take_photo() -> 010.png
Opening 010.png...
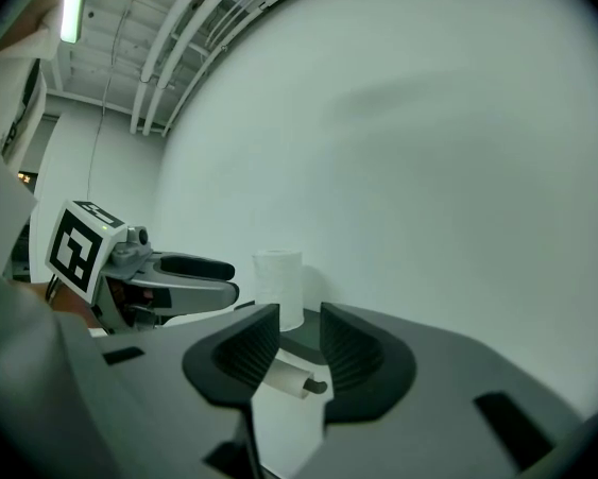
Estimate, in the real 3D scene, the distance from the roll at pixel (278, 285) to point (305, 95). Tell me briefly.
I get 36.6 centimetres.
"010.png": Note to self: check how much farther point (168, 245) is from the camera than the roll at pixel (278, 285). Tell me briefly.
Point (168, 245) is 65.3 centimetres farther back.
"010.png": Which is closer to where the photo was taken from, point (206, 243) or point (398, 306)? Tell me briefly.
Point (398, 306), I think.
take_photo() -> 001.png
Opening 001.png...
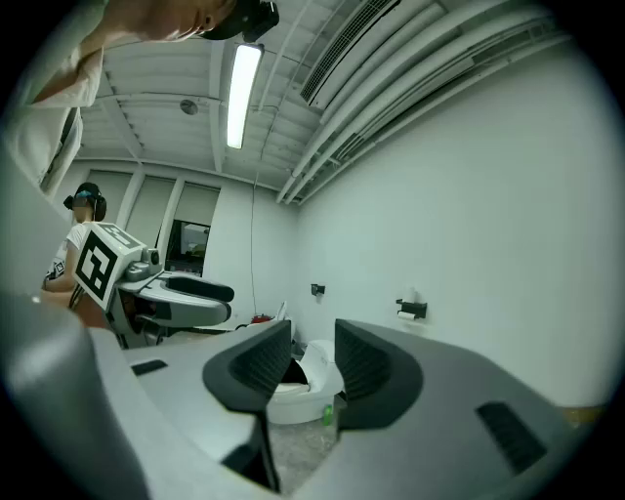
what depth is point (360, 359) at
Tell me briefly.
It's roughly 7.7 centimetres from the lens.
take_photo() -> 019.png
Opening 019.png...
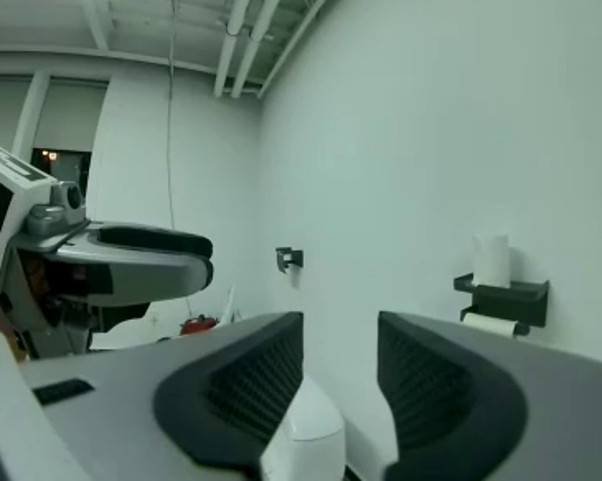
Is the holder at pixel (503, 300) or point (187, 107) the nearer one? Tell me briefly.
That would be the holder at pixel (503, 300).
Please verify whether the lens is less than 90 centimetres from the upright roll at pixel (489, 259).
yes
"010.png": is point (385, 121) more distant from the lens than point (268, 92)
no
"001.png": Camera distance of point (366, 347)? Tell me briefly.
Depth: 7.3 centimetres.
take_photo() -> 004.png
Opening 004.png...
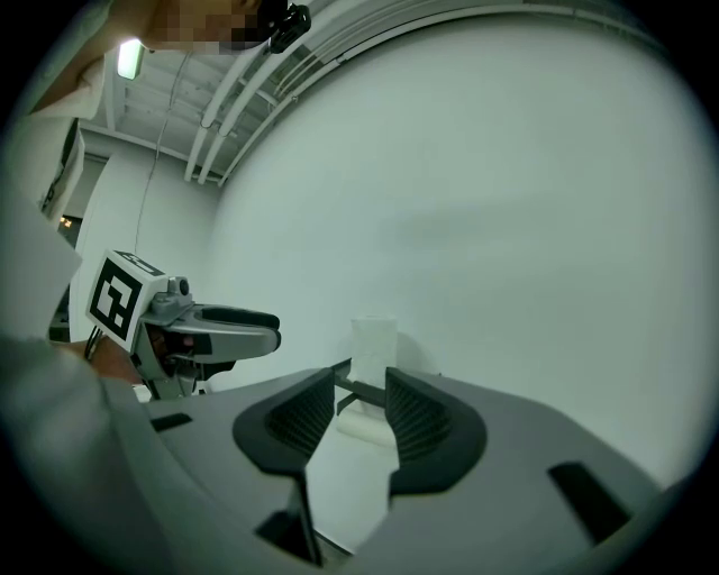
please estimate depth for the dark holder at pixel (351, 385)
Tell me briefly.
22.4 centimetres or so.
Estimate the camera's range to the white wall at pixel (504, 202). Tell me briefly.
That's 20.9 centimetres.
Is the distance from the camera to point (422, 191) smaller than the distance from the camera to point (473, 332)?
no
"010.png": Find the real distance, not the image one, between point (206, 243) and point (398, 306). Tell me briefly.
I get 53.1 centimetres.
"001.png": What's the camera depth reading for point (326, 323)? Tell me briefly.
Maybe 151.5 centimetres.
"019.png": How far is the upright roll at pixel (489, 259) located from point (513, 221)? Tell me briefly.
They're about 10.7 centimetres apart.
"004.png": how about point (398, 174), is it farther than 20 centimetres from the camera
yes
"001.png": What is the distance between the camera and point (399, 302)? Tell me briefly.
Approximately 78.4 centimetres.
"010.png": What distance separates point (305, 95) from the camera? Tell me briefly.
It's about 26.1 centimetres away.
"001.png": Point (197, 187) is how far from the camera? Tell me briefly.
Close to 203.2 centimetres.
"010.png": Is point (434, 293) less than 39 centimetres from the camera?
yes
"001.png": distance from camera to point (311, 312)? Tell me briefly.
Close to 183.8 centimetres.
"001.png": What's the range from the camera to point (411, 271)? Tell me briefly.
Close to 83.2 centimetres.
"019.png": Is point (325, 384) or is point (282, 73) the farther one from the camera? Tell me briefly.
I'd go with point (282, 73).
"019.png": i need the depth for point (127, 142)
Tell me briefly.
Its depth is about 187.3 centimetres.
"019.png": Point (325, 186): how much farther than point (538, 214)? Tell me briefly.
75.3 centimetres.
